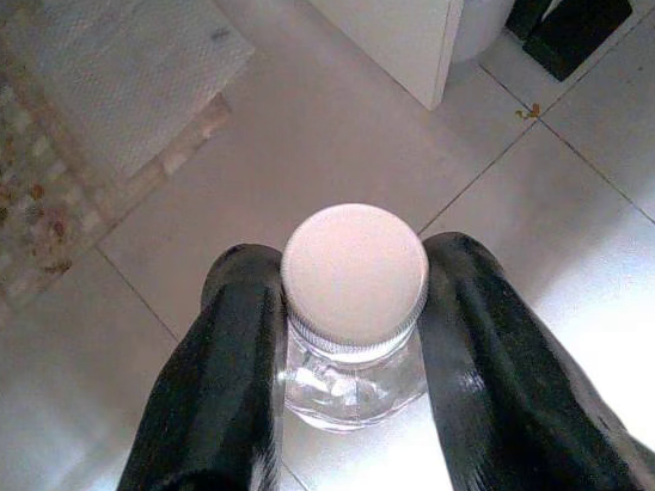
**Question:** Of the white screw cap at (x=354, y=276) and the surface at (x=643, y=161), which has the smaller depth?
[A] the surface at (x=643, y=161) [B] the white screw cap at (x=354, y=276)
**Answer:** [B]

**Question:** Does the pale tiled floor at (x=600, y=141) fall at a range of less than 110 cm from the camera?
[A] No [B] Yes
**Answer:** [B]

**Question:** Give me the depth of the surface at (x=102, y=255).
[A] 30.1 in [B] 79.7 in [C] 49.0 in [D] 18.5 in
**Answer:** [A]

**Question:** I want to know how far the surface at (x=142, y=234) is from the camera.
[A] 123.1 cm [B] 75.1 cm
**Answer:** [B]

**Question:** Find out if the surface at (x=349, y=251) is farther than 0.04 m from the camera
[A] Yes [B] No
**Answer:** [A]

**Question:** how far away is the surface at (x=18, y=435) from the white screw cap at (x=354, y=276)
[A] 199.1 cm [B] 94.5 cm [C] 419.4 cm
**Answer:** [B]

